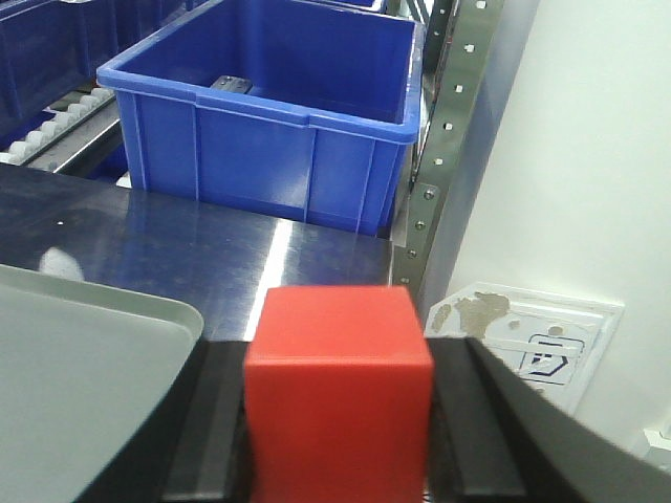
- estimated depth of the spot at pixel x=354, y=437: 90mm
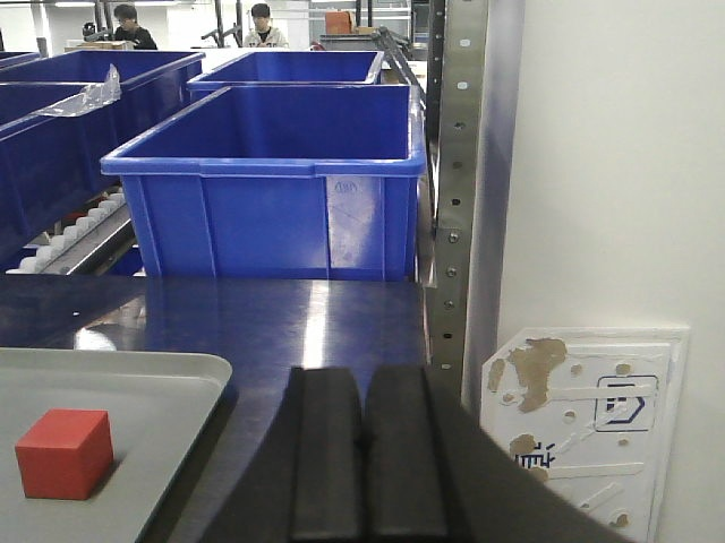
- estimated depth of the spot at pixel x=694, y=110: 745mm
